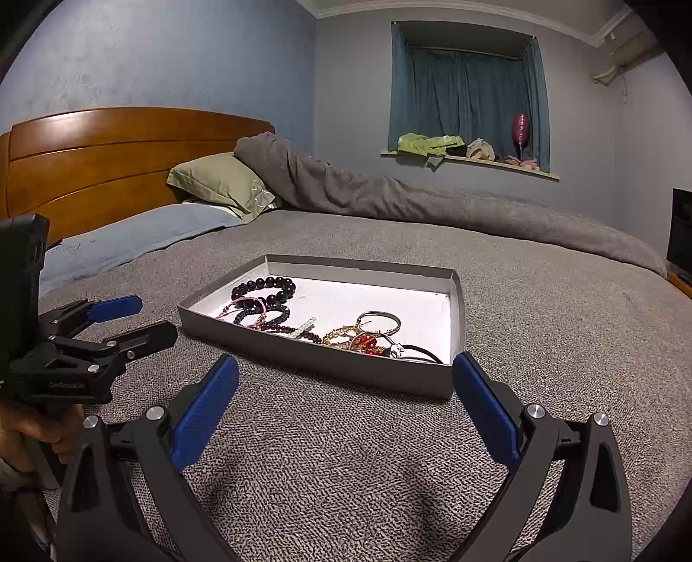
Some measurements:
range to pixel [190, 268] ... 0.453 m
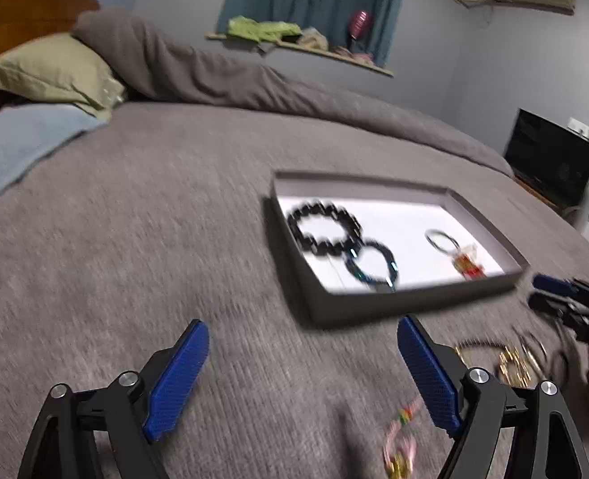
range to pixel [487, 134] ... 1.799 m
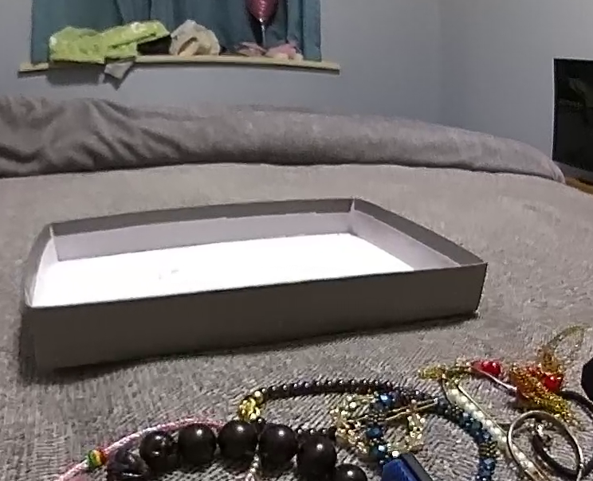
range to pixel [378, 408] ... 0.189 m
